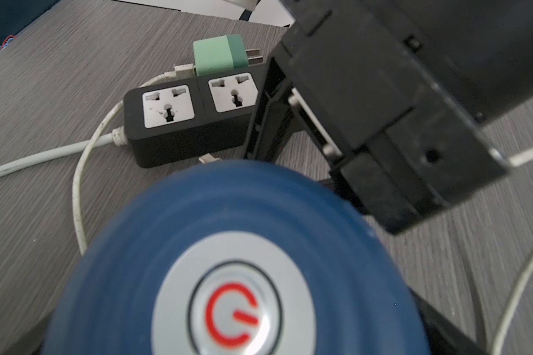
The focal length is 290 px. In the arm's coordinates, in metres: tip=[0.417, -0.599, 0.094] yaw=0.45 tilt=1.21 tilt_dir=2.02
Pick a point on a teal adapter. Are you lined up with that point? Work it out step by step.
Teal adapter: pixel (219, 60)
Spot straight below the gripper: (241, 338)
Offset right in the picture ≈ -0.015 m
Offset up in the picture ≈ 0.181 m
Picture right, in the arm's axes = (cos(yaw), sin(yaw)) = (cos(0.45), sin(0.45)) = (0.900, 0.435)
Picture up, in the arm's axes = (-sin(yaw), cos(yaw)) = (-0.435, 0.900)
Move = offset right · picture right + offset up · picture up = -0.015 · (0.900, 0.435) + 0.181 · (-0.435, 0.900) = (-0.092, 0.156) m
Target = tip + move = (0.417, -0.599) + (-0.092, 0.156) = (0.325, -0.443) m
Length of the move = √((-0.092)² + 0.156²) = 0.181 m
Lined up (within 0.02 m)? 0.181 ≥ 0.02, so no
